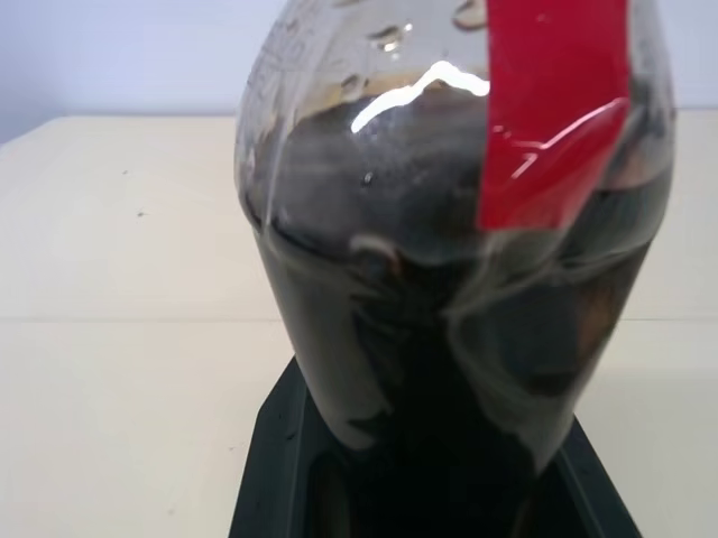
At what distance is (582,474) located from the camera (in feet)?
0.21

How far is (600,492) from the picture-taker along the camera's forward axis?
6.2 cm

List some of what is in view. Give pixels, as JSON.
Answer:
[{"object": "drink", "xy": [450, 336]}]

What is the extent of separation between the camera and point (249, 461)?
6.3 cm

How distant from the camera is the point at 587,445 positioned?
2.67 inches

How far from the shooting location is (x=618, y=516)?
0.06m
